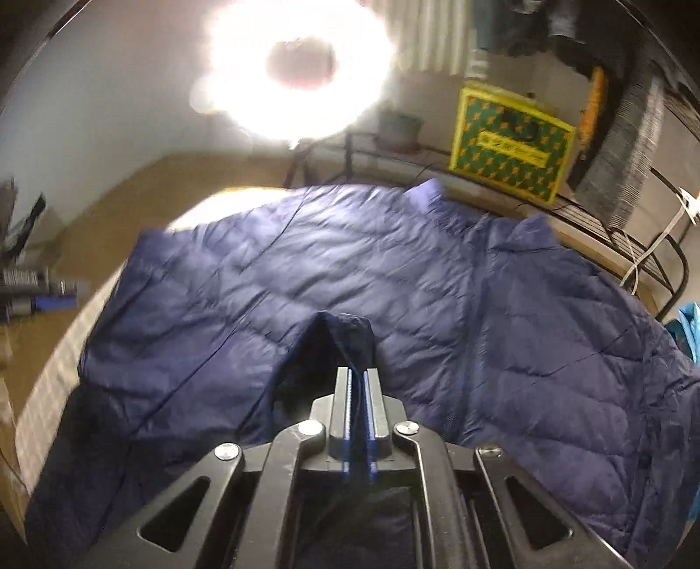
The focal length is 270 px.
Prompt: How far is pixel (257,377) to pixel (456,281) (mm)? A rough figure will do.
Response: The 3D distance between pixel (257,377) and pixel (456,281) comes to 195 millimeters.

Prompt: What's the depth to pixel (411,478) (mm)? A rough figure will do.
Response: Looking through the camera, pixel (411,478) is about 66 millimeters away.

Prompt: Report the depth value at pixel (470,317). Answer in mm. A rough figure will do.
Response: The z-distance from the camera to pixel (470,317) is 217 millimeters.

